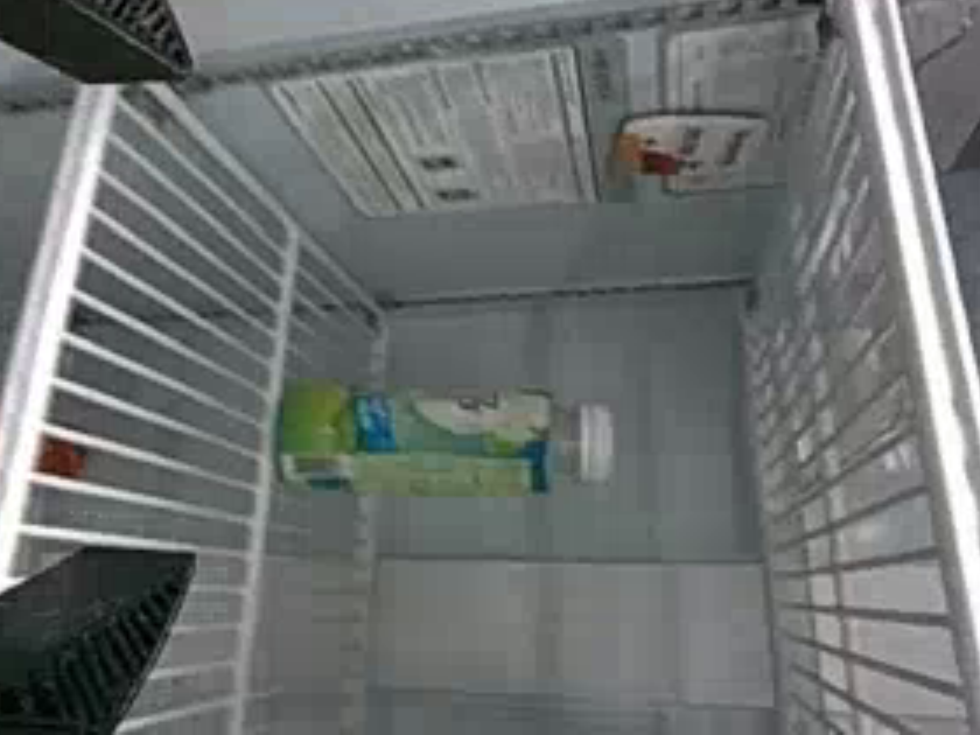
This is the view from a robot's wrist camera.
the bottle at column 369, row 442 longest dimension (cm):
17.2
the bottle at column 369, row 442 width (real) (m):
0.055
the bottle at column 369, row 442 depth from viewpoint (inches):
15.6
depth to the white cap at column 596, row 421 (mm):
395
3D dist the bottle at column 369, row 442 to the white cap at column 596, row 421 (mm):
119
